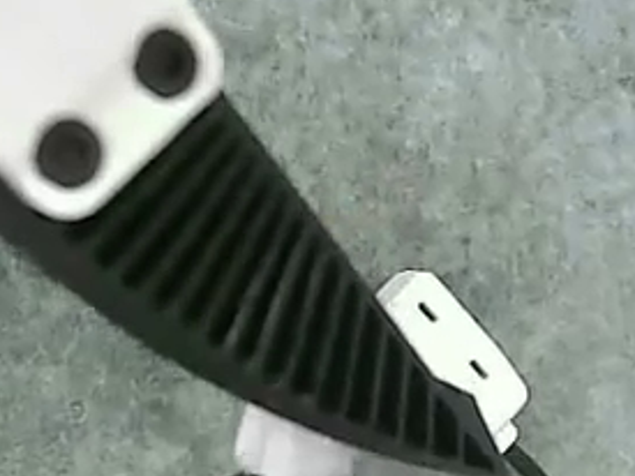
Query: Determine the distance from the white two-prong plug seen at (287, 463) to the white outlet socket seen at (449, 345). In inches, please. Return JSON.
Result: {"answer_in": 5.8}
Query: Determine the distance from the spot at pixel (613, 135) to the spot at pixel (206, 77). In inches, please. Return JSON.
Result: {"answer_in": 10.0}
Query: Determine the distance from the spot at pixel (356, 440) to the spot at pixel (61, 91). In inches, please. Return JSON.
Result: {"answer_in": 2.2}
